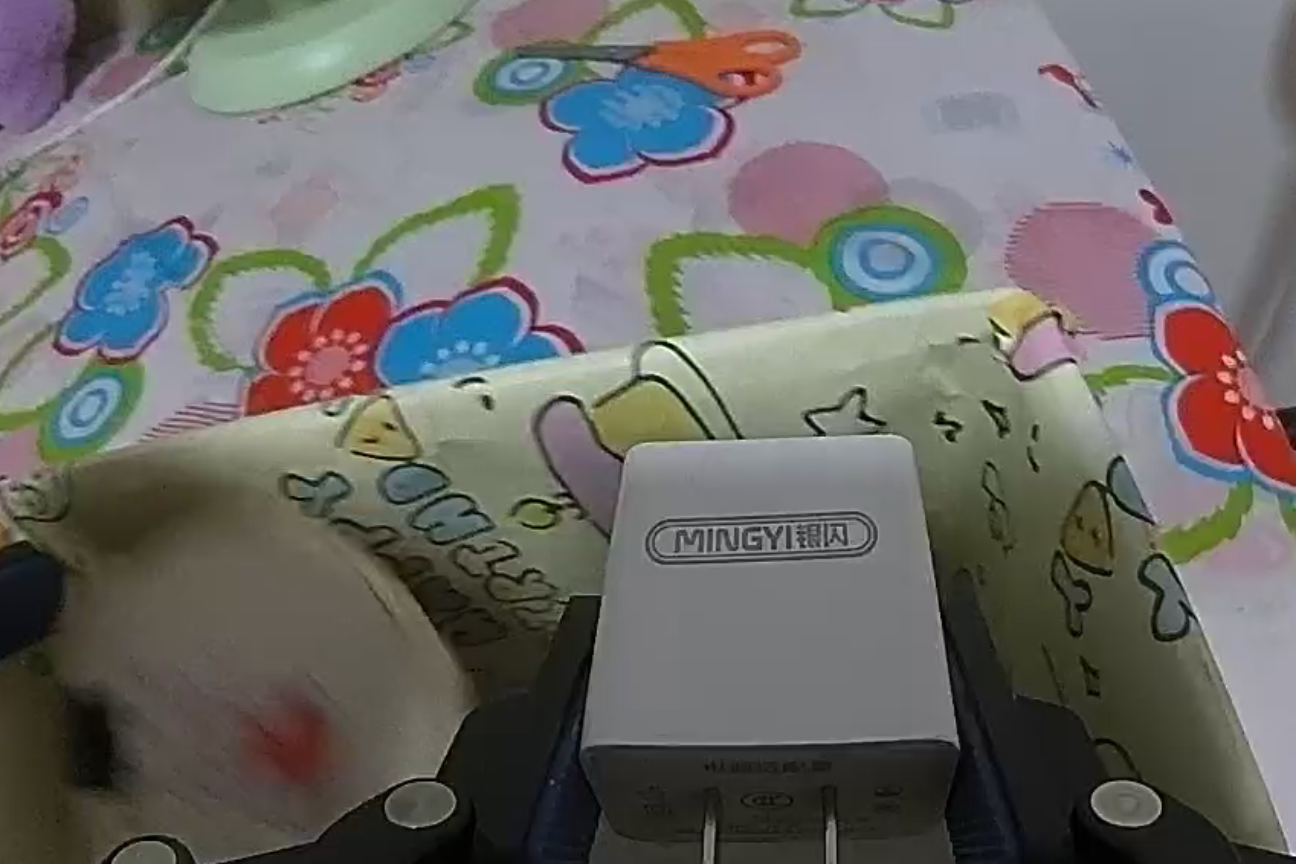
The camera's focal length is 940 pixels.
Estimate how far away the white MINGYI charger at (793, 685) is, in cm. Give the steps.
Physical size ≈ 3.9 cm
Edge pixels: (586, 685), (951, 685)
Size in pixels = 951 - 586 = 365 px
Depth = focal length × physical size / size in pixels = 940 × 3.9 / 365 = 10.0 cm
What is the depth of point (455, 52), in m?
0.401
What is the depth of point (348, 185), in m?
0.341
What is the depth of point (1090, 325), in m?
0.266
